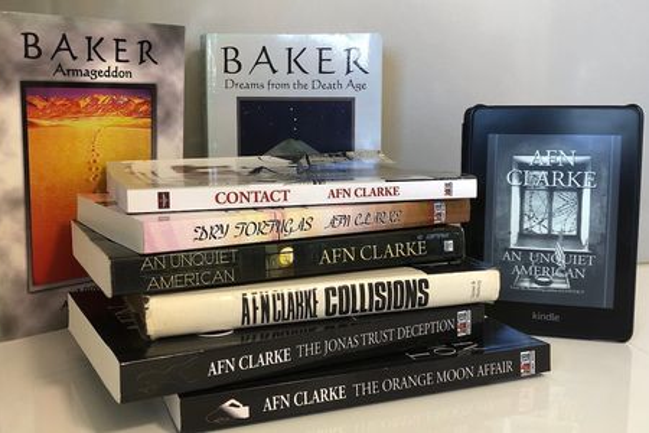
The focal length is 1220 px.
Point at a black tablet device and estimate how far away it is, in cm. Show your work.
Location: (558, 215)
Edges: (538, 108), (579, 337)
Size in pixels = √((579 - 538)² + (337 - 108)²) = 233 px
True size ≈ 16.5 cm
Depth = focal length · true size / size in pixels = 1220 · 16.5 / 233 = 86.4 cm
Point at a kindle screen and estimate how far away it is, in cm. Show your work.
Location: (553, 217)
Edges: (547, 134), (563, 305)
Size in pixels = √((563 - 547)² + (305 - 134)²) = 172 px
True size ≈ 12.2 cm
Depth = focal length · true size / size in pixels = 1220 · 12.2 / 172 = 86.5 cm
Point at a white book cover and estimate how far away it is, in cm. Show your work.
Location: (277, 184)
Edges: (107, 184), (473, 181)
Size in pixels = √((473 - 107)² + (184 - 181)²) = 366 px
True size ≈ 24.2 cm
Depth = focal length · true size / size in pixels = 1220 · 24.2 / 366 = 80.7 cm
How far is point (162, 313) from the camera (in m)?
0.724
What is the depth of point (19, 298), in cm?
86.8
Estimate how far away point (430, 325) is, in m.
0.788
